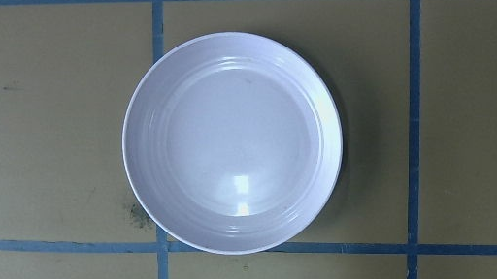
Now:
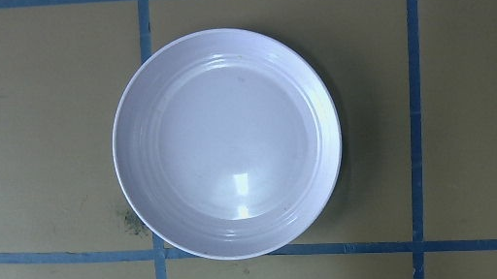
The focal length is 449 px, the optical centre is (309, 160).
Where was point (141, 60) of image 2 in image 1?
[153, 59]
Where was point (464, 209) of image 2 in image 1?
[458, 215]
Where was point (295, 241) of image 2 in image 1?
[294, 239]
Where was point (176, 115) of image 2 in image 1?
[184, 114]
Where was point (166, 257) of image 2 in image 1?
[169, 250]
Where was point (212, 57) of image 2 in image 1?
[221, 59]
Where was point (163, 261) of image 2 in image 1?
[166, 253]
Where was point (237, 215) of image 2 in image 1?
[238, 212]
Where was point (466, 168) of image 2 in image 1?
[461, 175]
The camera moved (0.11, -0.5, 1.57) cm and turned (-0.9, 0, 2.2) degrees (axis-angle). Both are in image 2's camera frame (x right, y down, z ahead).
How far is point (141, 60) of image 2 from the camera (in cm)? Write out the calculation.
Match in image 1: (153, 59)
Lens distortion: small
With the camera's turn undone = (153, 59) rotated by (0.9, 0, -2.2) degrees = (149, 58)
Disparity in x = 149 - 141 = 8 px, too small to triangulate
Depth by eye ≈ 41.3 cm
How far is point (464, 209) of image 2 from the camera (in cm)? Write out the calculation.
Match in image 1: (458, 215)
Lens distortion: small
With the camera's turn undone = (458, 215) rotated by (0.9, 0, -2.2) degrees = (460, 202)
Disparity in y = 202 - 209 = -7 px, too small to triangulate
Depth by eye ≈ 40.7 cm
